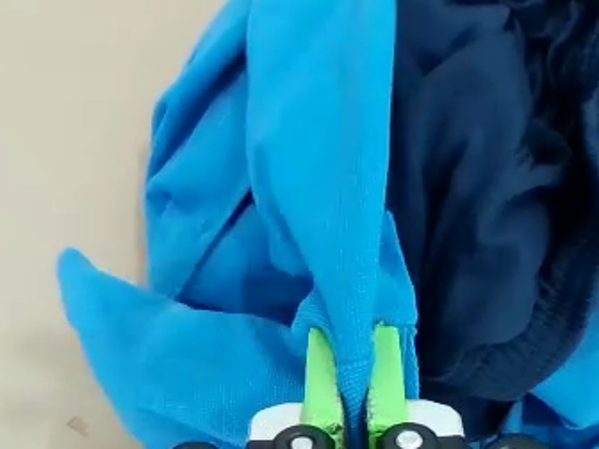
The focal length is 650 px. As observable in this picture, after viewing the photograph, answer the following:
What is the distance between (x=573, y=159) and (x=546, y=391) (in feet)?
0.391

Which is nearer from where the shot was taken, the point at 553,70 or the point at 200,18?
the point at 553,70

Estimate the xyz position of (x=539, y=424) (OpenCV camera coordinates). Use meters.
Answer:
(0.118, 0.103, 0.302)

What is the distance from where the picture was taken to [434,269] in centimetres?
20.7

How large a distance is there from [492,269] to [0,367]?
0.861 feet

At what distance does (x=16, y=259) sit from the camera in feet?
1.072

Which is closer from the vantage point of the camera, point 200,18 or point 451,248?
point 451,248

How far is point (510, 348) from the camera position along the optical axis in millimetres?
205

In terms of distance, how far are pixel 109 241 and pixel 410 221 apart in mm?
187

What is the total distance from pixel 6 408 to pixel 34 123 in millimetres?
154

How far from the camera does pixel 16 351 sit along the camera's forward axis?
0.323 meters

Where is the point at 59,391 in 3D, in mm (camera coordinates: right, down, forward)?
(-130, 89, 324)

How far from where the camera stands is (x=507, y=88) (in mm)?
205

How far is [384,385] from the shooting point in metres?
0.130

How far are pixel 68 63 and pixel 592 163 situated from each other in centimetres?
27.5

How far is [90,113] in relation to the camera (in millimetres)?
338

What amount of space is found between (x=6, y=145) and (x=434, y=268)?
0.246 metres

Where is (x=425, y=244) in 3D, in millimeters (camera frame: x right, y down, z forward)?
(41, 7, 209)

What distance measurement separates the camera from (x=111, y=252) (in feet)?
1.096

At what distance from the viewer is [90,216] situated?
1.097 ft
